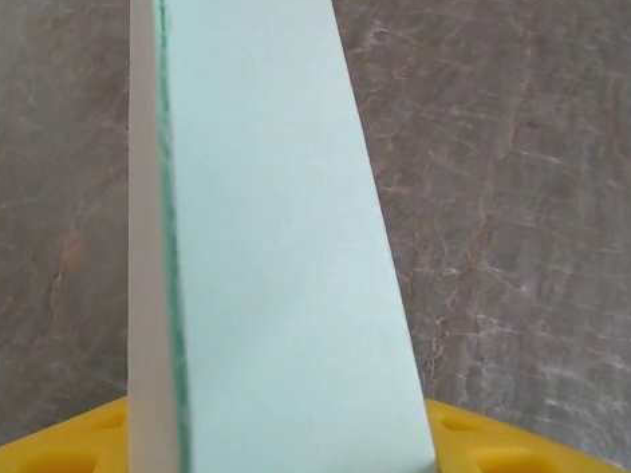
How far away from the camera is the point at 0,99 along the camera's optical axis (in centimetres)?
26.0

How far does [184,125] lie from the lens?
81mm

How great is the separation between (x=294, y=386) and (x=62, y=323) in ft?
0.57

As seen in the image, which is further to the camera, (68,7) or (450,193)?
(68,7)

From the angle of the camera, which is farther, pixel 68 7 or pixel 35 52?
pixel 68 7

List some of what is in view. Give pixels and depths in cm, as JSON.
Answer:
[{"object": "box", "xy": [271, 243], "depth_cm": 7.5}]

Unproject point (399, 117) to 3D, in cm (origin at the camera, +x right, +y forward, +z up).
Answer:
(4.4, 28.1, 6.3)

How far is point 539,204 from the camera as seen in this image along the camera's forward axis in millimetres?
261

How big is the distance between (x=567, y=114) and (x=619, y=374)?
5.57 inches

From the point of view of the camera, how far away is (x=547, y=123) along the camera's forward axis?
28.8 cm

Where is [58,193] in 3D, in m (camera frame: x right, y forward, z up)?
(-0.120, 0.237, 0.020)

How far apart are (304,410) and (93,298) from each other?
0.17 meters

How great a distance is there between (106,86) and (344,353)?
0.820 ft

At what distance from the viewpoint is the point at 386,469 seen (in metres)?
0.07

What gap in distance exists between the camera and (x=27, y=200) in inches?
9.18

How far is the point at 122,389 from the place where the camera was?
0.20 metres

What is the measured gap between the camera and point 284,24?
96 mm

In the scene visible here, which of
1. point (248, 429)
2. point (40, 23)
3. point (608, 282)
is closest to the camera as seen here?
point (248, 429)
